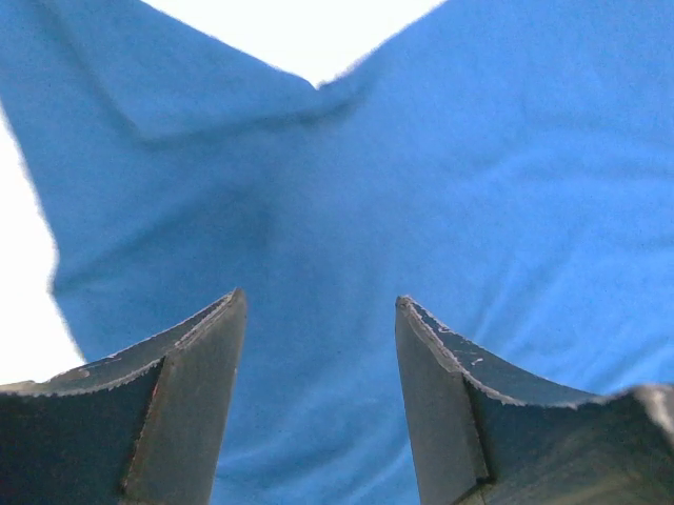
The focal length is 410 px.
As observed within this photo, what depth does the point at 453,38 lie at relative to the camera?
28.3 cm

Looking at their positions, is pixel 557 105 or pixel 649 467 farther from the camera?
pixel 557 105

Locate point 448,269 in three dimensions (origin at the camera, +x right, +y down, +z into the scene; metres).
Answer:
(0.082, 0.011, 0.301)

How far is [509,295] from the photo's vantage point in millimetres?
321

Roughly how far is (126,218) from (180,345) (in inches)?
6.45

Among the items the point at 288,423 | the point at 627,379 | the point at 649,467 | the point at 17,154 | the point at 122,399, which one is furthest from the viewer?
the point at 627,379

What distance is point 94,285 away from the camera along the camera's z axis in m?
0.228

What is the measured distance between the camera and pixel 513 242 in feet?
1.040

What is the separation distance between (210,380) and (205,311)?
2.1cm

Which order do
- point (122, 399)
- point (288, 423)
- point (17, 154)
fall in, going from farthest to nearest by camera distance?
point (288, 423) → point (17, 154) → point (122, 399)

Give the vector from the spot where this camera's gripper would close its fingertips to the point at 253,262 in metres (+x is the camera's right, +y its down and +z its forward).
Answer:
(-0.045, -0.013, 0.105)

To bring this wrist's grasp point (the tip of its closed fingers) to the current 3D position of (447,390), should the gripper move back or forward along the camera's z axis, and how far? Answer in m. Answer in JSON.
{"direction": "back", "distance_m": 0.067}

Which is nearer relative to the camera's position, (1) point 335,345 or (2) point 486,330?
(1) point 335,345

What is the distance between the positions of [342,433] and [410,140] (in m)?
0.208

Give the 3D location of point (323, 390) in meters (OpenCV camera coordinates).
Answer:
(-0.008, 0.092, 0.279)

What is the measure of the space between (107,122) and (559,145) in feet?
1.039

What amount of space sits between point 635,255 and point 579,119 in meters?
0.134

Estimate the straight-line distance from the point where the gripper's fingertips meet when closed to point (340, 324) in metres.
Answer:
0.132

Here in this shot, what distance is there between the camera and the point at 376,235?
0.279 m

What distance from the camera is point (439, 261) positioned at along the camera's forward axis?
29.8 centimetres

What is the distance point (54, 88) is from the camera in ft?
0.701

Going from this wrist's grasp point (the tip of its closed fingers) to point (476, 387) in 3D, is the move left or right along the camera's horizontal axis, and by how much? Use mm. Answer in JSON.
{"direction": "right", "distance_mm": 30}

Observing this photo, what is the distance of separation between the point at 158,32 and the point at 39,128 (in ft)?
0.269

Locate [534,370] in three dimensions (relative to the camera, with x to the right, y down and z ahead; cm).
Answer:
(16.4, 9.5, 33.8)

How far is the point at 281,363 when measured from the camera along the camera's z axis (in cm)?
26.7

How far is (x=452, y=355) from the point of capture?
0.298 ft
